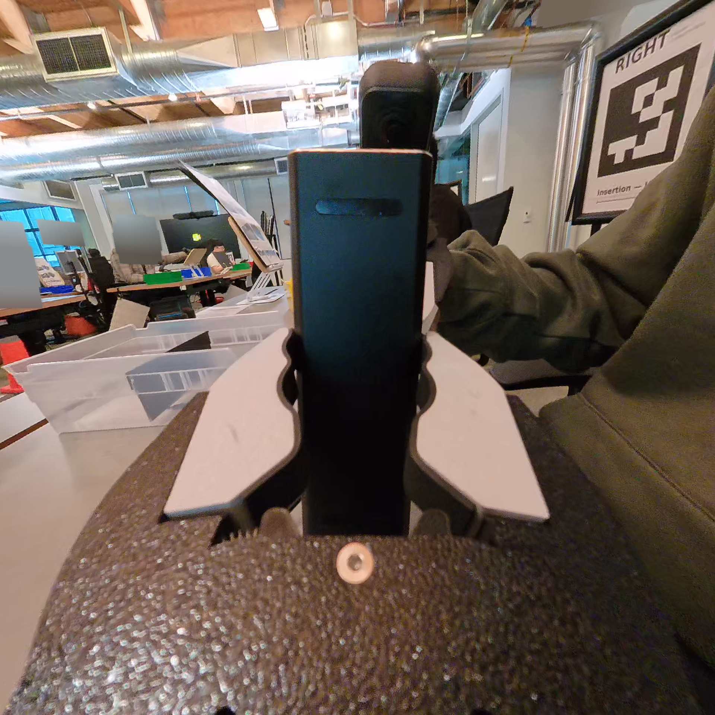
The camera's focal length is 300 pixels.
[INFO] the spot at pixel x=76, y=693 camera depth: 37mm
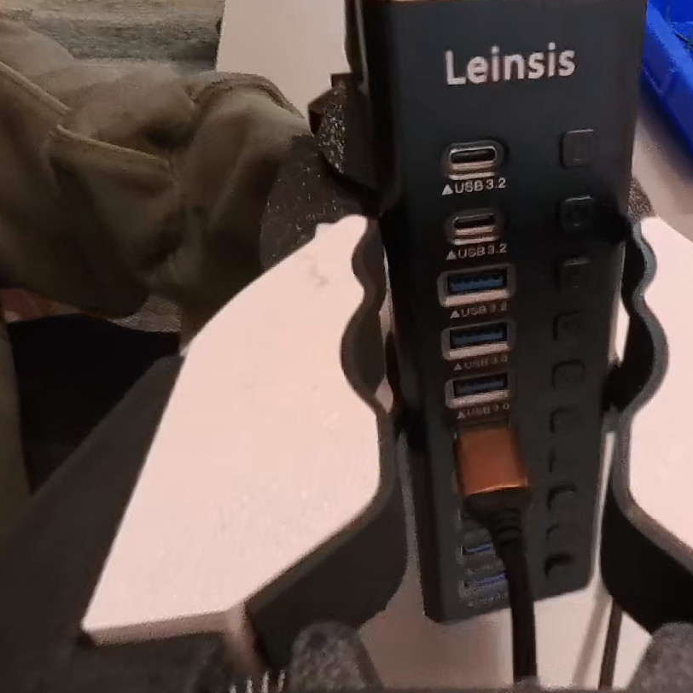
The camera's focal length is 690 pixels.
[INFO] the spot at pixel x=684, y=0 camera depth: 463mm
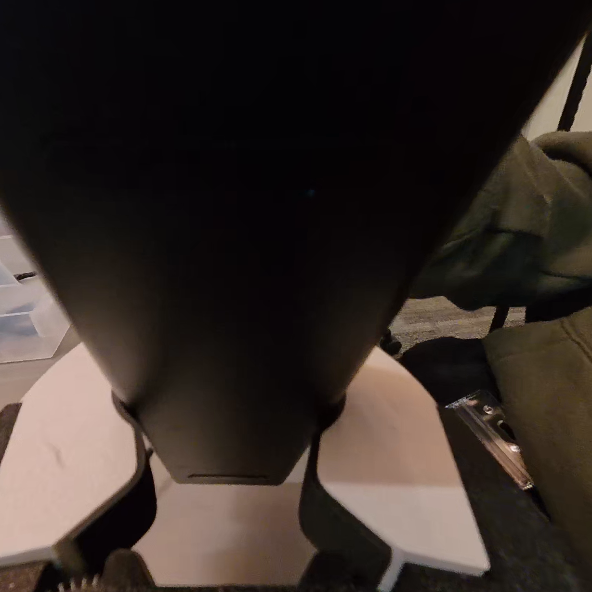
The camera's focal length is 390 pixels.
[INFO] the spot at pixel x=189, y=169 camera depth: 40mm
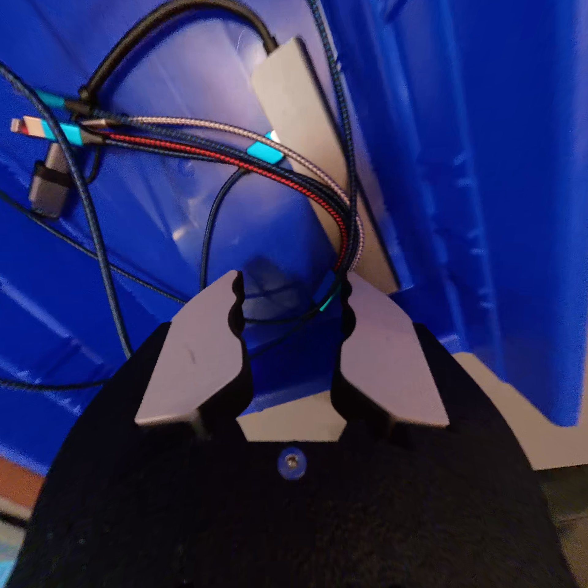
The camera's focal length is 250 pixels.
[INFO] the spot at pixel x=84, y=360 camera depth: 145mm
